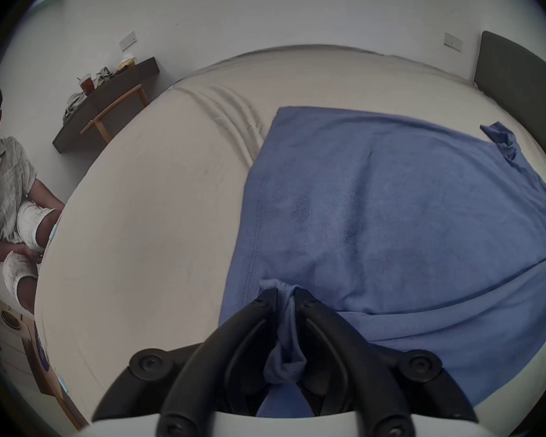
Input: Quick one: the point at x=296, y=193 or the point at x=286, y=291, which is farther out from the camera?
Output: the point at x=296, y=193
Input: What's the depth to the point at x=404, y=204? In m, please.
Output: about 0.131 metres
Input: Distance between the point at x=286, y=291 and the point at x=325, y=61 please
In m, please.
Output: about 0.741 metres
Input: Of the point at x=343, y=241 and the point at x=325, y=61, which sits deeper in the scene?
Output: the point at x=325, y=61
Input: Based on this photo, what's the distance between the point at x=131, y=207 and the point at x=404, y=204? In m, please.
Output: about 0.323 metres
